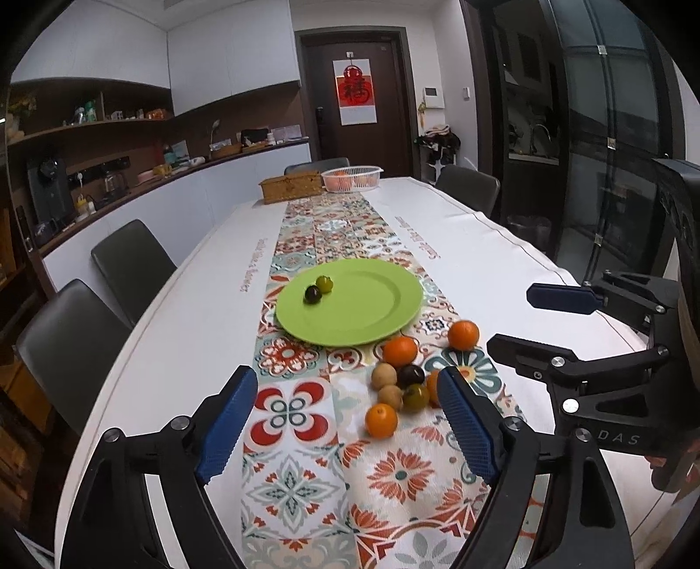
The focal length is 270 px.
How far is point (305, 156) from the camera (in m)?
1.844
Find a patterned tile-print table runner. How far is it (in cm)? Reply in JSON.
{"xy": [302, 437], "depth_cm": 24.2}
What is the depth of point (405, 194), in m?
0.951
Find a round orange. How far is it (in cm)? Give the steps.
Pixel: (400, 351)
Opposite edges: (382, 356), (417, 346)
Size in pixels = sqrt((417 - 382)^2 + (356 - 346)^2) = 36 px
True size ≈ 4.0 cm
Depth = focal length * true size / size in pixels = 270 * 4.0 / 36 = 30.0 cm
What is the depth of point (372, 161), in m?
2.335
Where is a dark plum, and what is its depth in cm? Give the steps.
Pixel: (410, 375)
Opposite edges: (397, 379), (424, 371)
Size in pixels = sqrt((424 - 397)^2 + (379 - 371)^2) = 28 px
True size ≈ 2.9 cm
Depth = focal length * true size / size in pixels = 270 * 2.9 / 28 = 28.0 cm
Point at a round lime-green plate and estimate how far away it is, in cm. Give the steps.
Pixel: (362, 315)
Opposite edges: (275, 307), (423, 298)
Size in pixels = sqrt((423 - 275)^2 + (307 - 298)^2) = 148 px
True size ≈ 22.0 cm
Depth = focal length * true size / size in pixels = 270 * 22.0 / 148 = 40.1 cm
